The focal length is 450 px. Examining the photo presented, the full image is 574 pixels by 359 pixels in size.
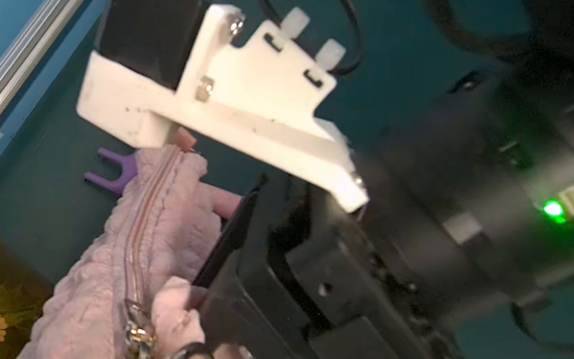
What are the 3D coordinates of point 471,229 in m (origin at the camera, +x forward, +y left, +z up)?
(0.115, -0.038, -0.010)

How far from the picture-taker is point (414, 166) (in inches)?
4.79

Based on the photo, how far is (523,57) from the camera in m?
0.126

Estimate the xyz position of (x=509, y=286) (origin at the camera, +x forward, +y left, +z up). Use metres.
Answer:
(0.120, -0.047, -0.023)

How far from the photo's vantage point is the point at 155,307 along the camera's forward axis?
0.447 feet

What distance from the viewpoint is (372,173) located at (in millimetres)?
125

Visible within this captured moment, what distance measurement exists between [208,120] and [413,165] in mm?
50

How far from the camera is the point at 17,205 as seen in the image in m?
0.479

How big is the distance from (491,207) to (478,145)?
13 mm

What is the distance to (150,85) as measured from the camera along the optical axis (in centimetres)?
11.7

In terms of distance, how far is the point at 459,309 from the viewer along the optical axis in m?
0.122

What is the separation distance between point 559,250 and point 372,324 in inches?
1.71

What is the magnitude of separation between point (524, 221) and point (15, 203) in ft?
1.727

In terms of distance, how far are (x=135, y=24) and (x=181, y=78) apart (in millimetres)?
18

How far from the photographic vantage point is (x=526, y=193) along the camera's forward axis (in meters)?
0.114

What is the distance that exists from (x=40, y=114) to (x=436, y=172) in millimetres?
566

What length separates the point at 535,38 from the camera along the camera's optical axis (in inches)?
4.70

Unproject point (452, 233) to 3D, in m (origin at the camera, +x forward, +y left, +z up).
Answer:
(0.116, -0.034, -0.012)
